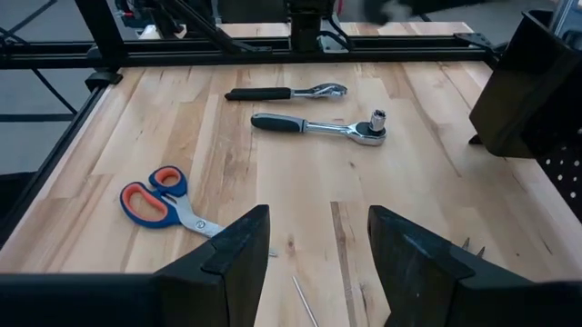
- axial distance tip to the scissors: 22 cm
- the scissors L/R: left
